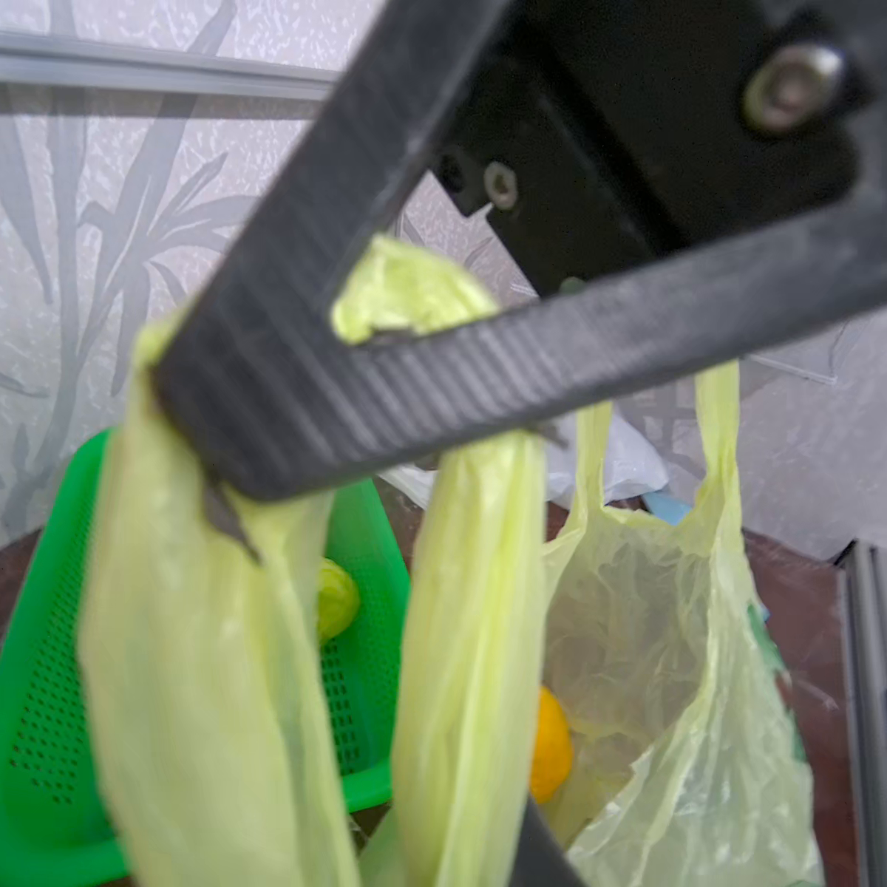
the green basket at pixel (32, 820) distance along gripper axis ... 3.6 inches.
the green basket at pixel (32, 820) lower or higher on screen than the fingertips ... Lower.
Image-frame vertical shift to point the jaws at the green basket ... Down.
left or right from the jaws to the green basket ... Left.
